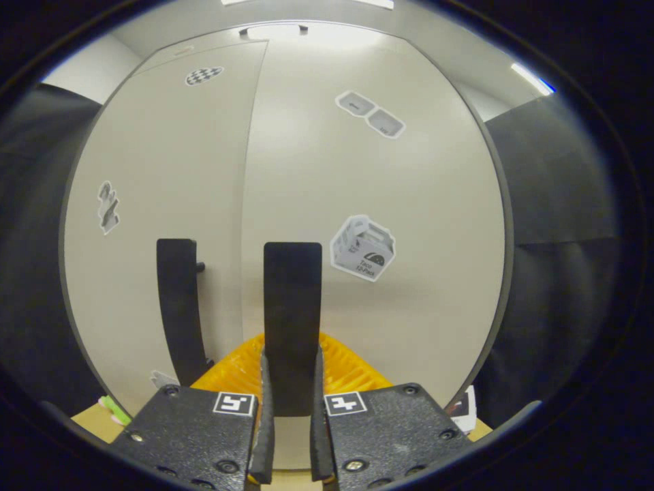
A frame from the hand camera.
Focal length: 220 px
Between pixel (273, 293) and pixel (283, 110), the object deeper in the scene is pixel (283, 110).
From pixel (137, 200) to pixel (225, 226) it is 4 inches.
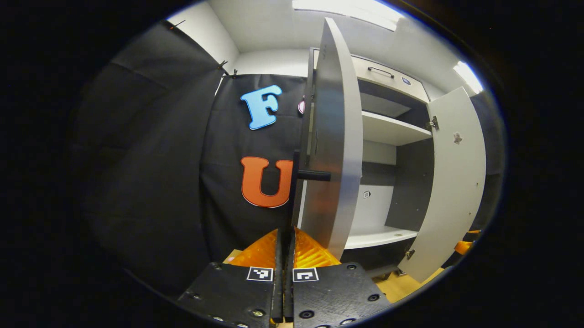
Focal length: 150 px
Between pixel (304, 69) and pixel (223, 188), the object deeper in the scene is pixel (304, 69).
From pixel (340, 200) to pixel (179, 215) it is 26 inches.
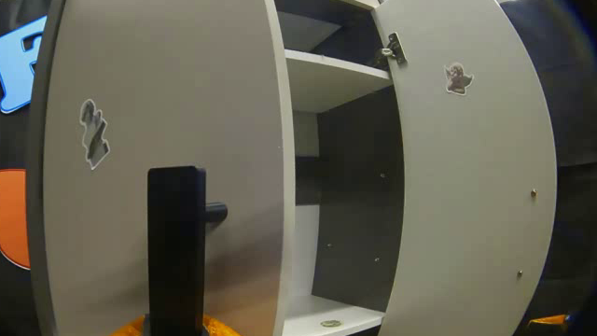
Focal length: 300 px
Between pixel (10, 190) and pixel (222, 189), the object deeper in the scene is pixel (10, 190).
From pixel (37, 332) to pixel (172, 173) it is 32 inches.
